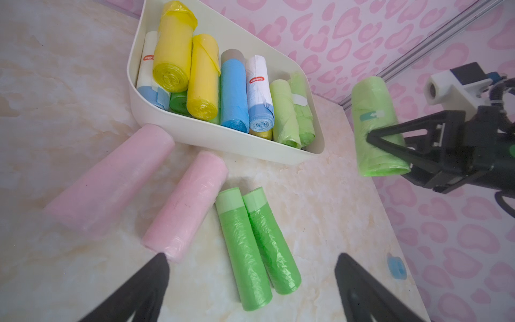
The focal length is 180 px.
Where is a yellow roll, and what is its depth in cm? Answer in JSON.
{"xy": [177, 25], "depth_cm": 26.4}
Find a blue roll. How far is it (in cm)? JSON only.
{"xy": [235, 108], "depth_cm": 26.8}
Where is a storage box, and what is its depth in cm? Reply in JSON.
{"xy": [190, 131], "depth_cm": 24.7}
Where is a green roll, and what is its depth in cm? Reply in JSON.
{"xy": [276, 254], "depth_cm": 26.3}
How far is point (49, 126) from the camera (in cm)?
20.8
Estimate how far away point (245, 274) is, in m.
0.229
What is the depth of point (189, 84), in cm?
25.4
